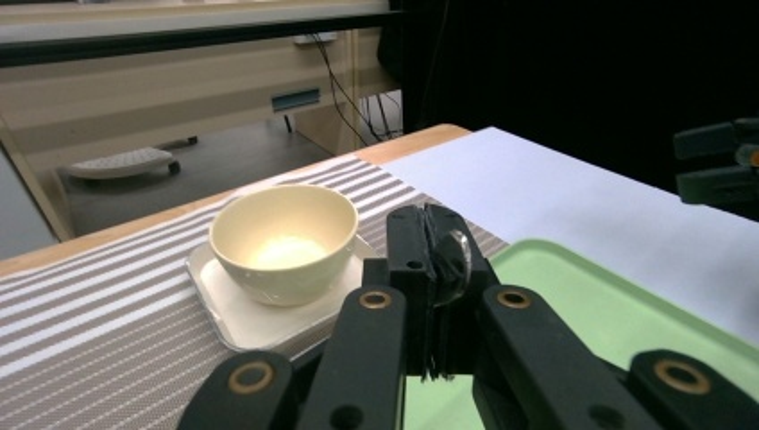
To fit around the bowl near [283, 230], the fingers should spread 11.0 centimetres.
